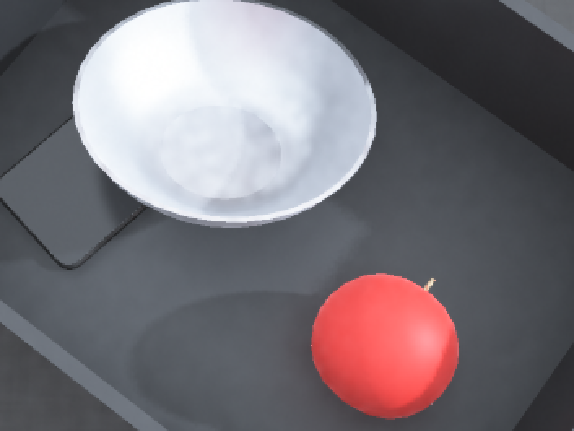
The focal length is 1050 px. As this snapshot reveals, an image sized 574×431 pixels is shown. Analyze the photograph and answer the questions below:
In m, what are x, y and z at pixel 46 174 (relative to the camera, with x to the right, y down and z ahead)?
(-0.147, -0.025, 0.635)

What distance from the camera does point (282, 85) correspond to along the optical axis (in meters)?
0.650

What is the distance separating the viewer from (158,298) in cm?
62.9

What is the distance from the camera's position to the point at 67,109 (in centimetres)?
65.5

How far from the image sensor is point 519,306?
0.644 meters

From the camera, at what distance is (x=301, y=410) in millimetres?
618

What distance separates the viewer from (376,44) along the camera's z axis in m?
0.681

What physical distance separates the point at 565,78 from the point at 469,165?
0.097 m

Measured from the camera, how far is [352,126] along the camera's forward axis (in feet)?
2.009

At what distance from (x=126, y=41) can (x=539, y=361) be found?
31.3 centimetres

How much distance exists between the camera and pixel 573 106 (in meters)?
0.605

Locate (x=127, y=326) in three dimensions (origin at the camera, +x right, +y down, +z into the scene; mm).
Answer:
(-96, 66, 623)

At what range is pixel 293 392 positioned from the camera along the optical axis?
62.0 centimetres

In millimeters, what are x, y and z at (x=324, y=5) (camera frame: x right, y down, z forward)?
(24, -135, 685)
